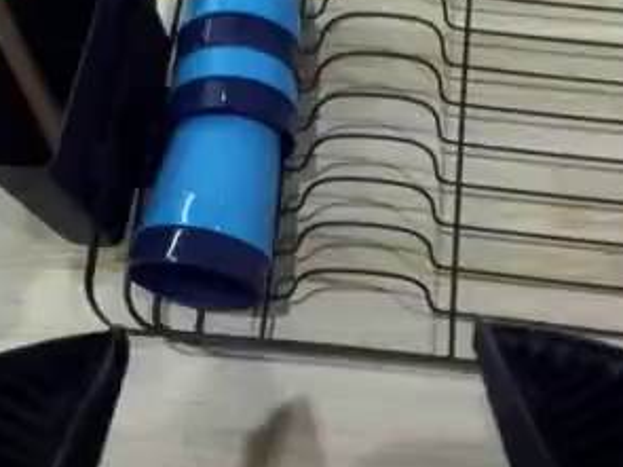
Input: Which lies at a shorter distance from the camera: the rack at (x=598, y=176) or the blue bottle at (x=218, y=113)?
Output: the blue bottle
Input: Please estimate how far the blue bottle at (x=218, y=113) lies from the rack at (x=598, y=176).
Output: 0.246 meters
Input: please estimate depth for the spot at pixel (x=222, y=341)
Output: 0.449 meters
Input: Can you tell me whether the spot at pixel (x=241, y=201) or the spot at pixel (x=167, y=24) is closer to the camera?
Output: the spot at pixel (x=241, y=201)
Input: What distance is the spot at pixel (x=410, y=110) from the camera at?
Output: 0.512 meters
